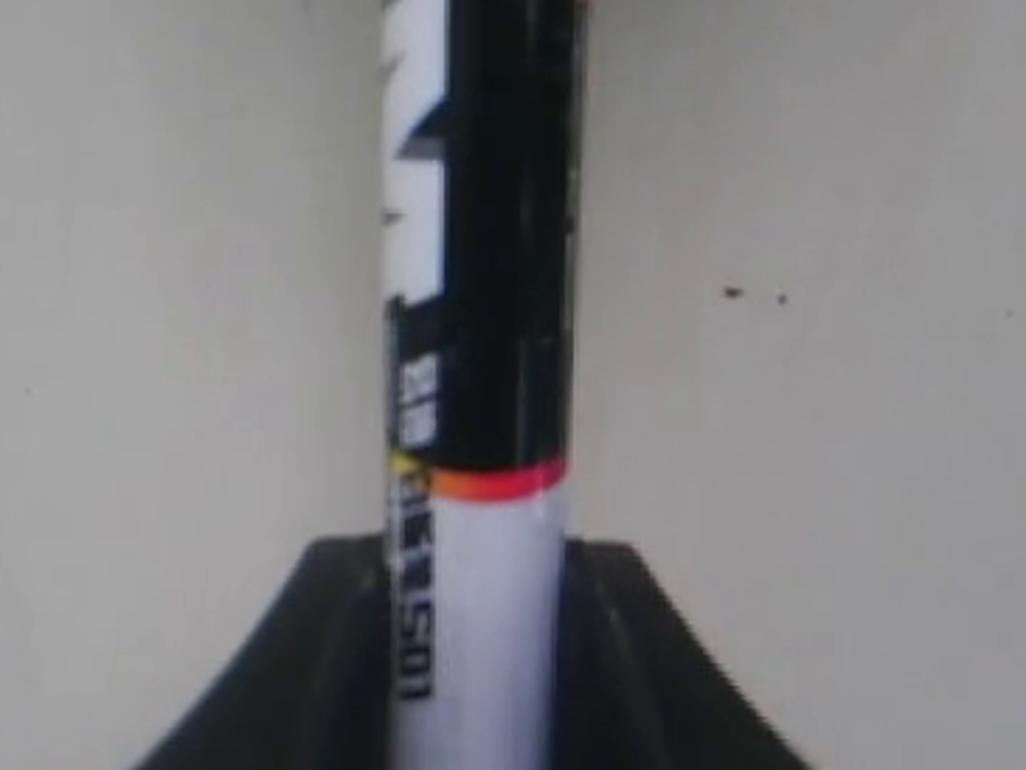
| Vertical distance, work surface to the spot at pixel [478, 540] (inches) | 2.6 |
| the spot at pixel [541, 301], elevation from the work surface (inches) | 2.3 |
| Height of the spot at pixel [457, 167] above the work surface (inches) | 2.3 |
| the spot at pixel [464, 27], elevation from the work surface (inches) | 2.2 |
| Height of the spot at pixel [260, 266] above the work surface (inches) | 0.0 |
